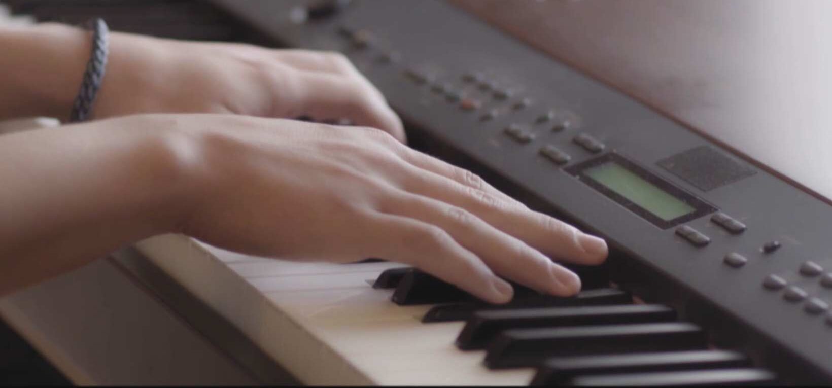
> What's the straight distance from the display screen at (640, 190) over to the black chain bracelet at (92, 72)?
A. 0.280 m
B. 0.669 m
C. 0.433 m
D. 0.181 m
A. 0.280 m
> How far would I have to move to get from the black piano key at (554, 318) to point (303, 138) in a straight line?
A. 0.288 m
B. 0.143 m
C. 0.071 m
B. 0.143 m
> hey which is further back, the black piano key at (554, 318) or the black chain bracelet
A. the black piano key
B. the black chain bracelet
B. the black chain bracelet
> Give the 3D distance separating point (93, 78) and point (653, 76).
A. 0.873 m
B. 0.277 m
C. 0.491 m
B. 0.277 m
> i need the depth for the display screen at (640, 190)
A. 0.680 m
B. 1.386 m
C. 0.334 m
A. 0.680 m
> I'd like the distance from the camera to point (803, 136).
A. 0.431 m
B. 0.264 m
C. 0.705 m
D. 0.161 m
C. 0.705 m
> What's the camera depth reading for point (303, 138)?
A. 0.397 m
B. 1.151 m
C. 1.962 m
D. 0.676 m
D. 0.676 m
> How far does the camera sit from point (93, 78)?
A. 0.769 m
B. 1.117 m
A. 0.769 m
